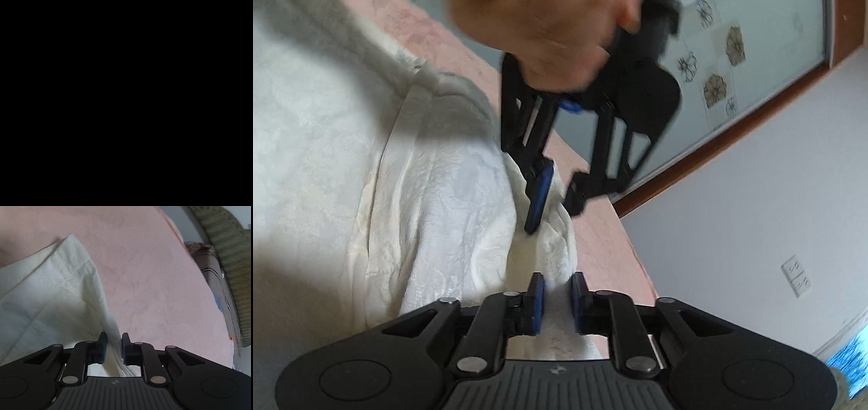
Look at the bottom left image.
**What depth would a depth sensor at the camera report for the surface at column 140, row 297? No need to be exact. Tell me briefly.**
0.22 m or so.

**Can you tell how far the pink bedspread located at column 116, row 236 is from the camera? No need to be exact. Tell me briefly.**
Depth: 0.21 m.

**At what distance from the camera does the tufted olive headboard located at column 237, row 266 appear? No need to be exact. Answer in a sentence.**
It's about 1.10 m away.

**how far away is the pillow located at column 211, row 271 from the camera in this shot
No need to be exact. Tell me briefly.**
Looks like 0.87 m.

